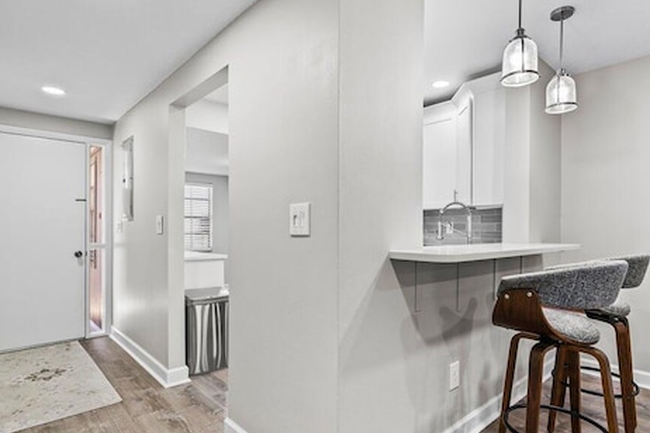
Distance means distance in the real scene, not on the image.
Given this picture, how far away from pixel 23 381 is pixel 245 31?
295 centimetres

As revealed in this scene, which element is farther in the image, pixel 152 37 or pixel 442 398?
pixel 152 37

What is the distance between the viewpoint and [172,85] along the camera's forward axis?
2.93 m

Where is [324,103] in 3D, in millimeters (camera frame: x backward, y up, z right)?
(-1575, 428, 1)

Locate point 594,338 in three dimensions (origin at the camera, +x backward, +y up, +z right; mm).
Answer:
(-1561, -484, 1069)

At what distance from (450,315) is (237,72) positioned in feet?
5.36

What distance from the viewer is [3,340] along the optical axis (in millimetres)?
3718

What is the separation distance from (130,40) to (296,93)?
1.36m

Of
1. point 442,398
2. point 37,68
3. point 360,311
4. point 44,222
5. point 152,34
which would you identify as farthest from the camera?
point 44,222

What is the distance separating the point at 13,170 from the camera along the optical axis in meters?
3.83

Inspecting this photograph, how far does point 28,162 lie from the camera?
12.8 feet

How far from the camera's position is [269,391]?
1.85 metres

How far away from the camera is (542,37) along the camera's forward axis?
2531mm

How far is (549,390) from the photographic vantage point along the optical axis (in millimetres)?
2686

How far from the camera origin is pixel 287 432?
172cm

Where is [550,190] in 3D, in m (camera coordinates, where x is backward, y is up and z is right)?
(-3.04, 0.19, 1.71)

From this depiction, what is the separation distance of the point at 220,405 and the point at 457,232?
2268mm

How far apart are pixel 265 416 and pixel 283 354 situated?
35 cm

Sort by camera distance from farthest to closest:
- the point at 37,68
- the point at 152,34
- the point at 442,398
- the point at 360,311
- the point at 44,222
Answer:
the point at 44,222 > the point at 37,68 > the point at 152,34 > the point at 442,398 > the point at 360,311

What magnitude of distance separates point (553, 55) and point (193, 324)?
3.21m

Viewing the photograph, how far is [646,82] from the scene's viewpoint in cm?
279

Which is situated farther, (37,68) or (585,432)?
(37,68)

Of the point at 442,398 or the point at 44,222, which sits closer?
the point at 442,398
